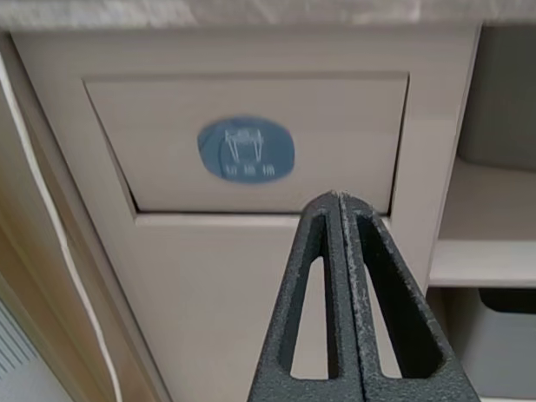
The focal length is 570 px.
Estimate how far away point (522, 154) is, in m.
0.852
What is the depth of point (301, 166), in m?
0.615
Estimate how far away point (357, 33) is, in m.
0.477
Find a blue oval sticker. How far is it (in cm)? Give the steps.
Pixel: (245, 149)
Edge pixels: (198, 149), (294, 149)
Size in pixels = 294 - 198 = 96 px
Physical size ≈ 10.2 cm
Depth = focal length * physical size / size in pixels = 570 * 10.2 / 96 = 60.6 cm
